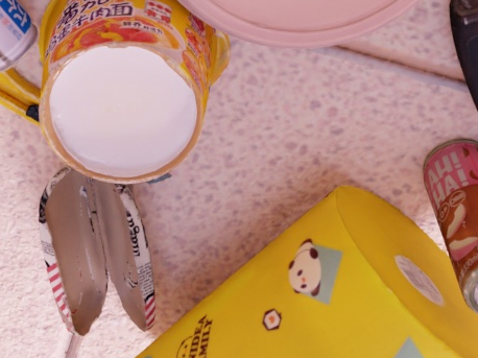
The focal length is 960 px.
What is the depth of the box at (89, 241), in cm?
76.7
